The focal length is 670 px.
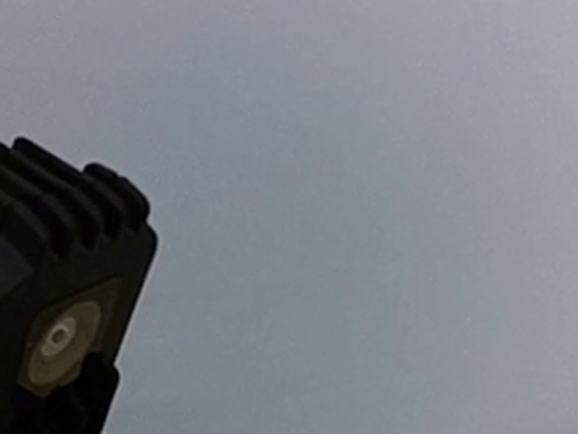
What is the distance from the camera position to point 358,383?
1.774ft

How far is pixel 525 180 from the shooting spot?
1.761 ft

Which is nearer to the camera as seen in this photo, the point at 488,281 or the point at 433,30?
the point at 433,30

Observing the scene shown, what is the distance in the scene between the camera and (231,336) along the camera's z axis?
0.491 m

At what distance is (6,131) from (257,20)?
175mm

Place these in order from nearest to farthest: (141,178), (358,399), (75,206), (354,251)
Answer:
(75,206) → (141,178) → (354,251) → (358,399)

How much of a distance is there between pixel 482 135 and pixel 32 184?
0.465 meters

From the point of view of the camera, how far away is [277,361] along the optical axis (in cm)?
50.9

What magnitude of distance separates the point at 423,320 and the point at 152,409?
23.0cm

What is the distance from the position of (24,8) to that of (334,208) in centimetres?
25.4

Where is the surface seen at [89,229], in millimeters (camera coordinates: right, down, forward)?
(-26, 1, 87)

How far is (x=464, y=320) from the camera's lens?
0.560 metres

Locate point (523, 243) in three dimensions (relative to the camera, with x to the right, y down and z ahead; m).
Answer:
(0.202, 0.021, 0.555)

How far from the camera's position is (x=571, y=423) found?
0.653 meters

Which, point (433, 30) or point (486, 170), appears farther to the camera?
point (486, 170)

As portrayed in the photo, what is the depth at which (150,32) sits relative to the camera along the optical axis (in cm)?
41.1

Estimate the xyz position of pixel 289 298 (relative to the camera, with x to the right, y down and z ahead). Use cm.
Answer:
(0.0, 6.1, 49.7)

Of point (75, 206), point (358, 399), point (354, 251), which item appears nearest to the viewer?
point (75, 206)

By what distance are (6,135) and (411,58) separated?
28.1cm

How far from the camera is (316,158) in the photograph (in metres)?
0.473

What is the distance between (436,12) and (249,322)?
0.265 meters

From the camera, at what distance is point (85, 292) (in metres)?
0.090

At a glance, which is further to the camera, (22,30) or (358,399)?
(358,399)
